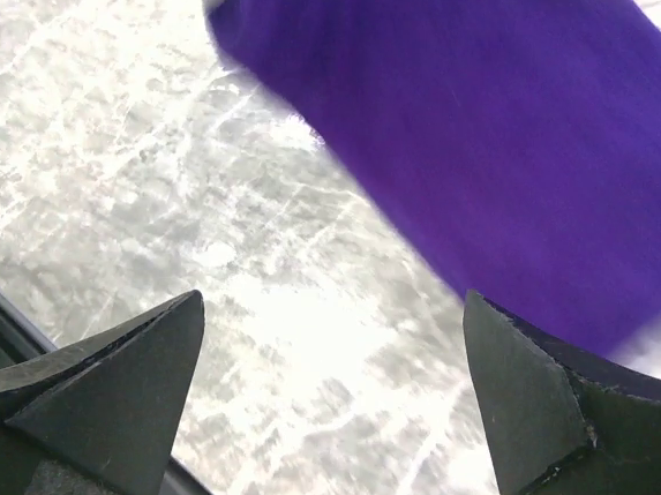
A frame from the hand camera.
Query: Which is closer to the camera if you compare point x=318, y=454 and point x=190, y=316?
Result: point x=190, y=316
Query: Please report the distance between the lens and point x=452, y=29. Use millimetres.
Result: 257
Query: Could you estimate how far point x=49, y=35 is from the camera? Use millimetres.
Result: 354
